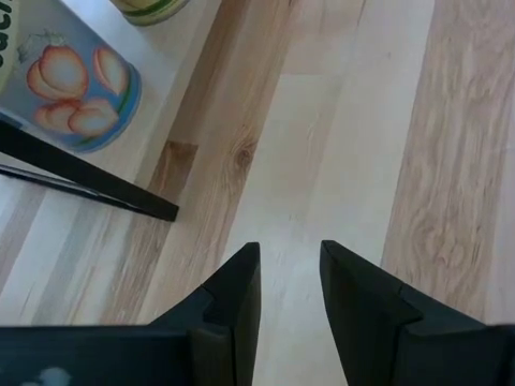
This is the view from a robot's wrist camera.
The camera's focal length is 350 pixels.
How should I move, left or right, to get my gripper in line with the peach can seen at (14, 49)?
Left
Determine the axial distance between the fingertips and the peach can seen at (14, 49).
2.4 inches
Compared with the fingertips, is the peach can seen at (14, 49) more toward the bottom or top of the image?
Top
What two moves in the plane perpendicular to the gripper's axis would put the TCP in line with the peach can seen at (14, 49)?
Left by 4.4 inches, up by 2.5 inches
